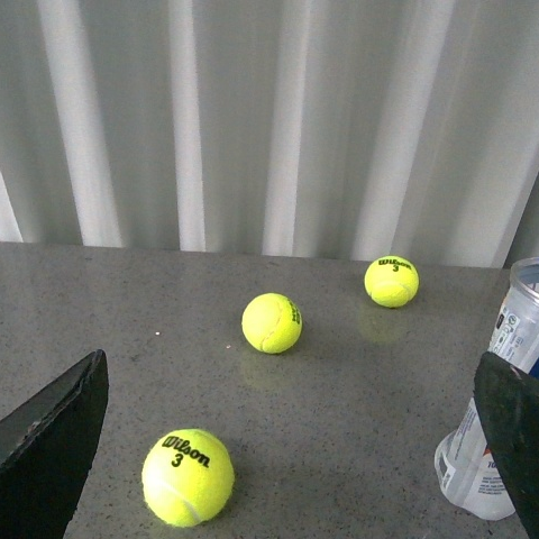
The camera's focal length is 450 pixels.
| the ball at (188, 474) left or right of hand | left |
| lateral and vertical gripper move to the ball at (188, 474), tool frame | 5.0cm left / 20.8cm down |
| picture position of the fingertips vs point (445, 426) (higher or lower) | higher |
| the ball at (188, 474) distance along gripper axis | 12.4cm |
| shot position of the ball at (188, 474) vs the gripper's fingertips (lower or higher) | lower |
